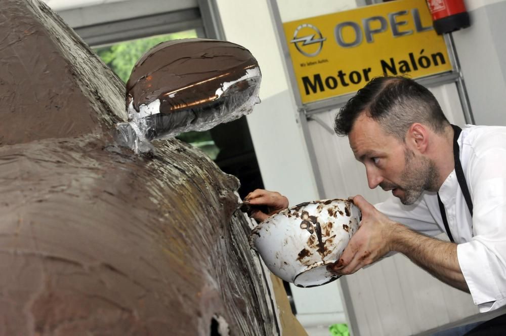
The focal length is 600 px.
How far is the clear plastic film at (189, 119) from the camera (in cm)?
110.0
